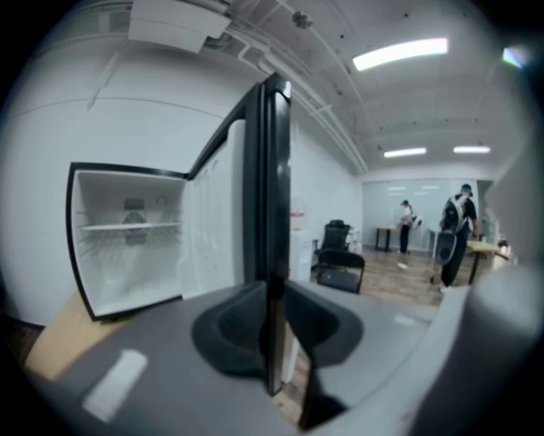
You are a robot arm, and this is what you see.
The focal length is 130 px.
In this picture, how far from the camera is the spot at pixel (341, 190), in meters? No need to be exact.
3.26 meters.
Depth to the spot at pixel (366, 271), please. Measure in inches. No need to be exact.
83 inches.
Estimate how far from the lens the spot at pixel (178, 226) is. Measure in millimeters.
453 millimeters.
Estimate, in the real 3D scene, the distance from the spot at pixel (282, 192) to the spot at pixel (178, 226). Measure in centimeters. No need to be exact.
52 centimeters.
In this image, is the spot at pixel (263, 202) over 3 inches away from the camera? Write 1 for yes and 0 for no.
1
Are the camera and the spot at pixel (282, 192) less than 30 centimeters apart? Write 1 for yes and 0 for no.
1
